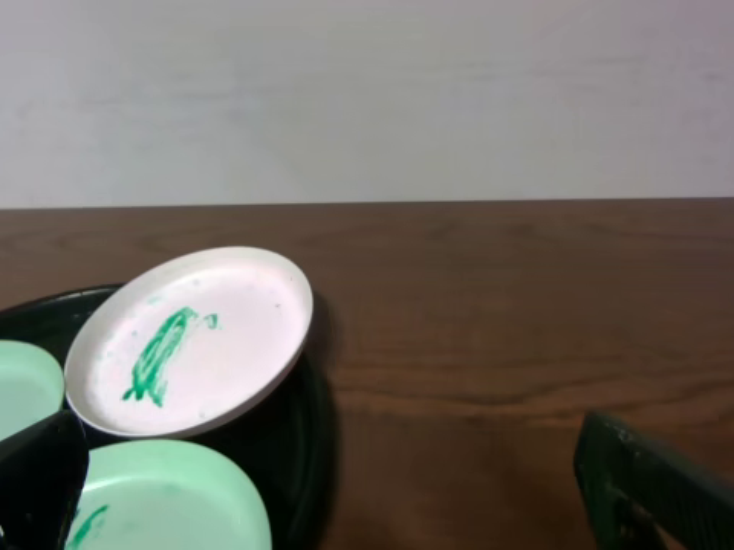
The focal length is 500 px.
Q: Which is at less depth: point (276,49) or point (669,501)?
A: point (669,501)
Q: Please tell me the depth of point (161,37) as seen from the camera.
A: 53.0 cm
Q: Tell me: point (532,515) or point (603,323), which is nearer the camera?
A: point (532,515)
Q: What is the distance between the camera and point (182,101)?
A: 56.4 cm
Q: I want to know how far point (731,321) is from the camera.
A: 39.8 cm
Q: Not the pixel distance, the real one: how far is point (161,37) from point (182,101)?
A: 7.1 cm
